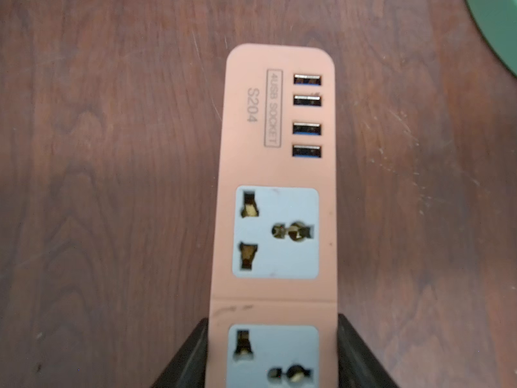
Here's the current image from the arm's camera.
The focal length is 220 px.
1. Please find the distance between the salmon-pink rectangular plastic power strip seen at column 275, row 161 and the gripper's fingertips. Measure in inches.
2.6
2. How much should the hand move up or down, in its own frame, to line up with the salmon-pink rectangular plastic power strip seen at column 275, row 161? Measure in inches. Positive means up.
2.5
